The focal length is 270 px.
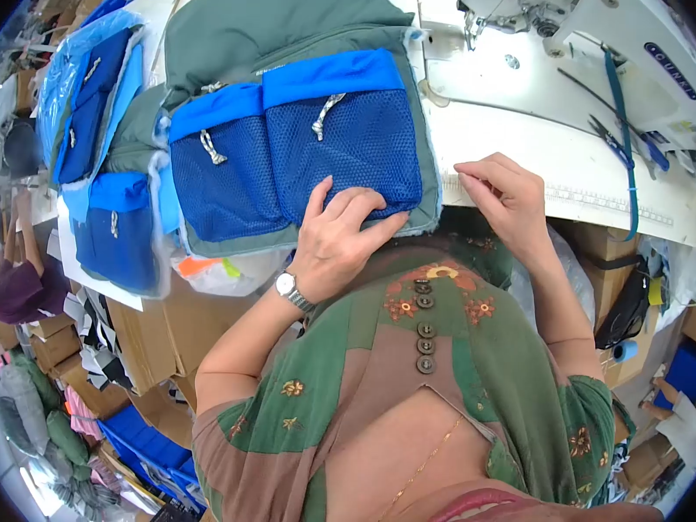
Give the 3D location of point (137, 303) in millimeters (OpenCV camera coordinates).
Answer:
(-377, 78, 370)

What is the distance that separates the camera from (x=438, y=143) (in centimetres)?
26.0

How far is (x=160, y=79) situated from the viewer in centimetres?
27.0

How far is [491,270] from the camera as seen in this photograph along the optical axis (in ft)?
1.364

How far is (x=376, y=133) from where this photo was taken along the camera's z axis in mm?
246

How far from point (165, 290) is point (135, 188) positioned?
168 mm

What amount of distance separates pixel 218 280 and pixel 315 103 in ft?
1.781

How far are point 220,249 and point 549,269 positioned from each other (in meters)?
0.388

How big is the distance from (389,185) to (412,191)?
0.079ft

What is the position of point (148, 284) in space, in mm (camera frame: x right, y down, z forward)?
(-324, 39, 349)

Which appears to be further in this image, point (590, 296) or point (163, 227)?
point (590, 296)

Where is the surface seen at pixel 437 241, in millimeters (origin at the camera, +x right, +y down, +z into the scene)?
(144, -31, 416)

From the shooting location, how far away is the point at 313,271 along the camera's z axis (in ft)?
0.869

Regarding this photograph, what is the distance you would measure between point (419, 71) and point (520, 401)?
33.5cm

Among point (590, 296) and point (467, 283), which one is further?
point (590, 296)

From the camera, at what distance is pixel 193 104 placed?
0.810 ft

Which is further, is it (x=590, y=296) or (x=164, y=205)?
(x=590, y=296)

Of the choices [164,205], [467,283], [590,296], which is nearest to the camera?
[467,283]

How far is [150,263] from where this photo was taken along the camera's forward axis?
337 millimetres

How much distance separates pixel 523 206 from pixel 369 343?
0.172 metres

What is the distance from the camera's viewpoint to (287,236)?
0.319 m

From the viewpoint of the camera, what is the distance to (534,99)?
22.2 cm

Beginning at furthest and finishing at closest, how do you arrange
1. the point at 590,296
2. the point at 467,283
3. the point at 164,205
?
the point at 590,296
the point at 164,205
the point at 467,283
